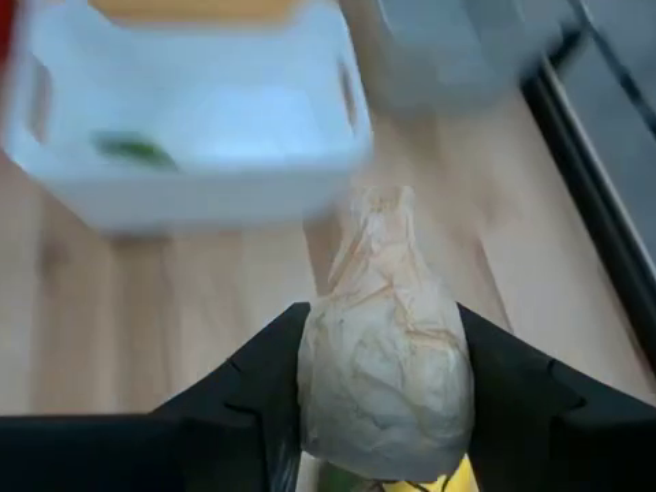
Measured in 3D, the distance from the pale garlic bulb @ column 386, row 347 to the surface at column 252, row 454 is 3.0 cm.
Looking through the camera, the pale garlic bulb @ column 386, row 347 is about 8.0 cm away.
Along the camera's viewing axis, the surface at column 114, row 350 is 26.9 cm out.
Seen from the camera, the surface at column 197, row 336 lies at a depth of 28.0 cm.
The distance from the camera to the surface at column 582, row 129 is 38.9 cm.
